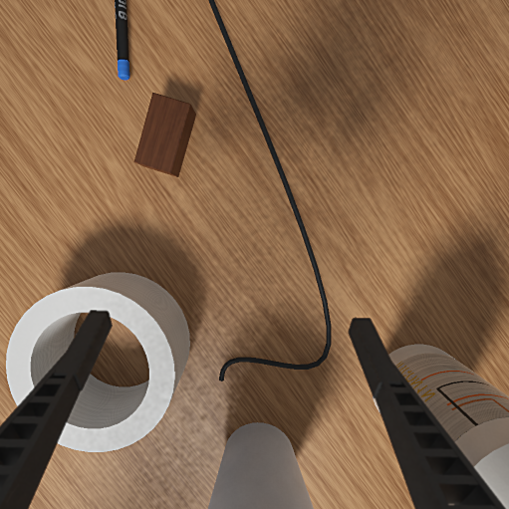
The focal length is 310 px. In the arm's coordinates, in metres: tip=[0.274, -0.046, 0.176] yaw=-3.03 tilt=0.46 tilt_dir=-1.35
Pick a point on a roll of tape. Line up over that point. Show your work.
Roll of tape: at (101, 401)
Going straight down, the gripper lands at: (240, 271)
Gap right in the picture ~ -0.096 m
Gap up in the picture ~ -0.096 m
Picture right, in the arm's axes = (cos(yaw), sin(yaw)) = (cos(-3.03), sin(-3.03)) = (-0.994, -0.111)
Picture up, in the arm's axes = (-sin(yaw), cos(yaw)) = (0.111, -0.994)
Move = gap right * picture right + gap up * picture up = -0.096 * (-0.994, -0.111) + (-0.096) * (0.111, -0.994) = (0.085, 0.106) m
Target = tip + move = (0.274, -0.046) + (0.085, 0.106) = (0.359, 0.060) m
Distance to move = sqrt(0.085**2 + 0.106**2) = 0.136 m
Lined up before the move (within 0.02 m)? 0.136 >= 0.02, so no
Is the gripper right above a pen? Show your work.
Pen: at (122, 25)
Going straight down, the gripper lands at: (240, 271)
Gap right in the picture ~ -0.088 m
Gap up in the picture ~ 0.169 m
Picture right, in the arm's axes = (cos(yaw), sin(yaw)) = (cos(-3.03), sin(-3.03)) = (-0.994, -0.111)
Picture up, in the arm's axes = (-sin(yaw), cos(yaw)) = (0.111, -0.994)
Move = gap right * picture right + gap up * picture up = -0.088 * (-0.994, -0.111) + 0.169 * (0.111, -0.994) = (0.106, -0.158) m
Target = tip + move = (0.274, -0.046) + (0.106, -0.158) = (0.380, -0.204) m
Distance to move = sqrt(0.106**2 + (-0.158)**2) = 0.190 m
Lined up (within 0.02 m)? 0.190 >= 0.02, so no
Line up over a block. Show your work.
Block: at (165, 134)
Going straight down, the gripper lands at: (240, 271)
Gap right in the picture ~ -0.052 m
Gap up in the picture ~ 0.092 m
Picture right, in the arm's axes = (cos(yaw), sin(yaw)) = (cos(-3.03), sin(-3.03)) = (-0.994, -0.111)
Picture up, in the arm's axes = (-sin(yaw), cos(yaw)) = (0.111, -0.994)
Move = gap right * picture right + gap up * picture up = -0.052 * (-0.994, -0.111) + 0.092 * (0.111, -0.994) = (0.062, -0.086) m
Target = tip + move = (0.274, -0.046) + (0.062, -0.086) = (0.336, -0.132) m
Distance to move = sqrt(0.062**2 + (-0.086)**2) = 0.106 m
Lined up before the move (within 0.02 m)? 0.106 >= 0.02, so no
